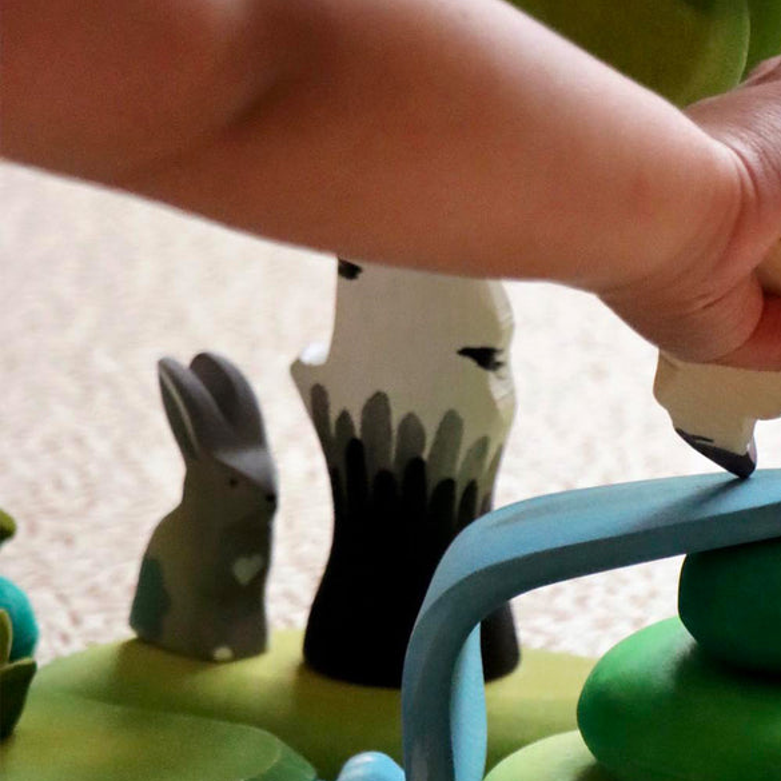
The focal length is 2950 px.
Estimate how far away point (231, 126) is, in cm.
41.8
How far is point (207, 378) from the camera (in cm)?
65.0
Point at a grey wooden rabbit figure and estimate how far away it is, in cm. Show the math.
Location: (210, 521)
Edge pixels: (204, 660), (218, 355)
Size in the image = √((218 - 204)² + (660 - 355)²) = 305 px
True size ≈ 6.6 cm
Distance = focal length · true size / size in the image = 2950 · 6.6 / 305 = 63.8 cm
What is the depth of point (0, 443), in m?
0.841
